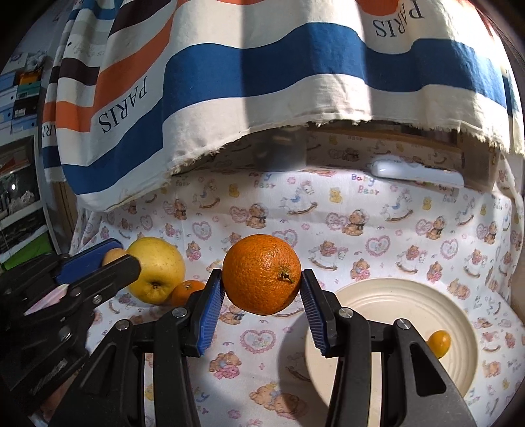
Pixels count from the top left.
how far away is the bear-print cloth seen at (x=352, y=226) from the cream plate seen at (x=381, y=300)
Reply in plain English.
The segment joining the cream plate seen at (x=381, y=300) and the bear-print cloth seen at (x=352, y=226) has a length of 0.103 m.
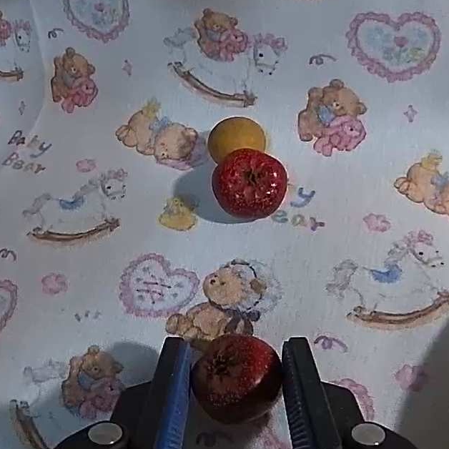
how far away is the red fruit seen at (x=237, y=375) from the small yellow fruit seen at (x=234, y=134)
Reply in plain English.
The segment joining the small yellow fruit seen at (x=234, y=134) and the red fruit seen at (x=237, y=375) has a length of 0.101 m.
